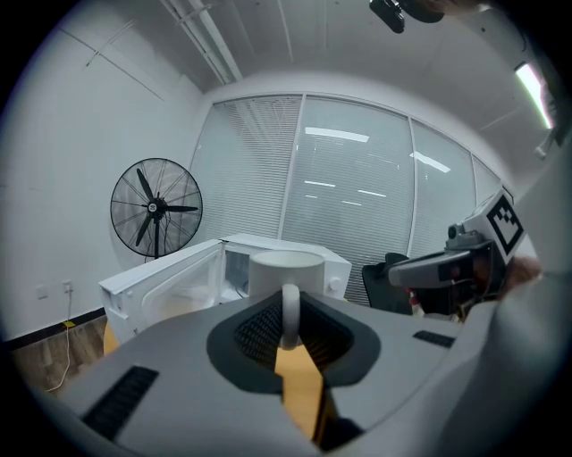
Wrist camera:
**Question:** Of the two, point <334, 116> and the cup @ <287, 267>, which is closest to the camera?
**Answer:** The cup @ <287, 267>, it seems.

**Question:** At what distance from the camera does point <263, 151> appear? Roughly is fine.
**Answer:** Approximately 108 centimeters.

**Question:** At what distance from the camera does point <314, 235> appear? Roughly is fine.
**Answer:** 102 centimeters.

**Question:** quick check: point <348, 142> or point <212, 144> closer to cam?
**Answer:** point <348, 142>

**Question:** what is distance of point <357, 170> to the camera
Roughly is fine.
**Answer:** That's 98 centimeters.

